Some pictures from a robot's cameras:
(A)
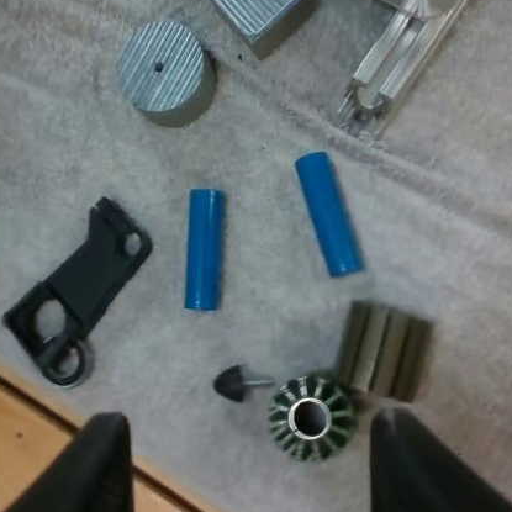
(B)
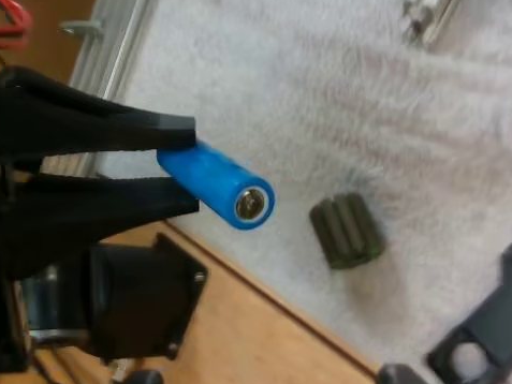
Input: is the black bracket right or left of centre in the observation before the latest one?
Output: left
